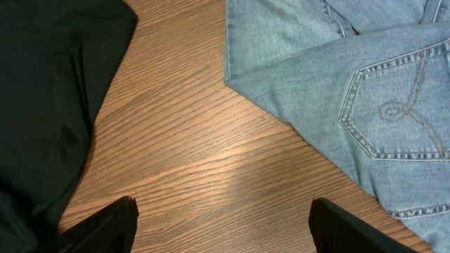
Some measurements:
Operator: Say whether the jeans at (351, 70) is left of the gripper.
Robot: no
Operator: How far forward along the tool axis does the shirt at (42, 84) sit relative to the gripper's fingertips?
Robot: about 27.9 cm
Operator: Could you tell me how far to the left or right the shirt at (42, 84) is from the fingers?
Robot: left 28.8 cm
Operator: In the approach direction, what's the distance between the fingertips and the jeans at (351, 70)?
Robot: about 20.9 cm
